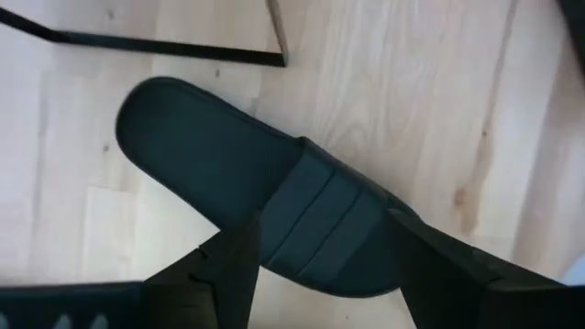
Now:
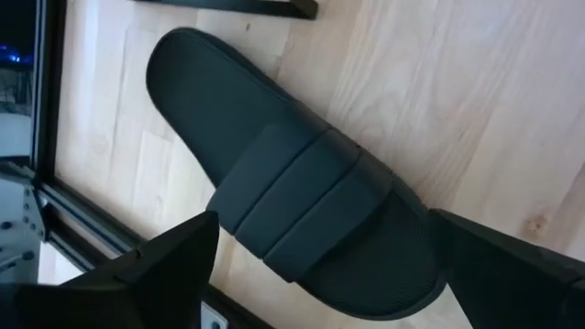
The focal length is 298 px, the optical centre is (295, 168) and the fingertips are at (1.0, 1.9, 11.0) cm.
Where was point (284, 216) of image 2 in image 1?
[315, 233]
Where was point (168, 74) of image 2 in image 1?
[144, 123]
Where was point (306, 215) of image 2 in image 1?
[333, 228]
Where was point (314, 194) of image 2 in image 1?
[337, 211]
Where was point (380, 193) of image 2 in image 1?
[383, 203]
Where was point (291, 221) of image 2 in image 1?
[321, 236]
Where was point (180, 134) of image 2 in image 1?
[163, 182]
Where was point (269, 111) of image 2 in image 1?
[272, 149]
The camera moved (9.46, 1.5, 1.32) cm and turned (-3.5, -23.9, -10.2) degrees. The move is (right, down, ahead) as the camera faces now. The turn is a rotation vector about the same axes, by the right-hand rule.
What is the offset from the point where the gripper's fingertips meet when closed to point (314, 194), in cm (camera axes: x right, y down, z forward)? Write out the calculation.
Match in image 1: (337, 211)
Lens distortion: small
With the camera's turn undone = (337, 211) rotated by (3.5, 23.9, 10.2) degrees = (470, 218)
Parallax in x = 470 - 314 = 156 px
Pixels from centre = 470 - 295 = 175 px
Depth = (focal length * move right - pixels from centre * move ahead) / parallax = (298 * 9.46 - 175 * 1.32) / 156 = (2819.08 - 231) / 156 = 2588.08 / 156 = 16.6 cm
Right of the camera = (x - centre x) * depth / focal length = (314 - 295) * 16.6 / 298 = 1.1 cm
Down from the camera = (y - centre y) * depth / focal length = (194 - 168) * 16.6 / 298 = 1.4 cm
Offset = (right, down, depth) - fingertips = (1.1, 1.4, 16.6) - (1.0, 1.9, 11.0) = (0.1, -0.5, 5.6) cm
If I closed now, would that point be between the fingertips? no
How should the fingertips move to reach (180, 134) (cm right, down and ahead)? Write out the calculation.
Match in image 1: (163, 182)
Lens distortion: small
With the camera's turn undone = (163, 182) rotated by (3.5, 23.9, 10.2) degrees = (296, 152)
Parallax in x = 296 - 180 = 116 px
Pixels from centre = 296 - 295 = 1 px
Depth = (focal length * move right - pixels from centre * move ahead) / parallax = (298 * 9.46 - 1 * 1.32) / 116 = (2819.08 - 1.32) / 116 = 2817.76 / 116 = 24.3 cm
Right of the camera = (x - centre x) * depth / focal length = (180 - 295) * 24.3 / 298 = -9.4 cm
Down from the camera = (y - centre y) * depth / focal length = (134 - 168) * 24.3 / 298 = -2.8 cm
Offset = (right, down, depth) - fingertips = (-9.4, -2.8, 24.3) - (1.0, 1.9, 11.0) = (-10.4, -4.7, 13.3) cm
If I closed now, would that point be between the fingertips? no
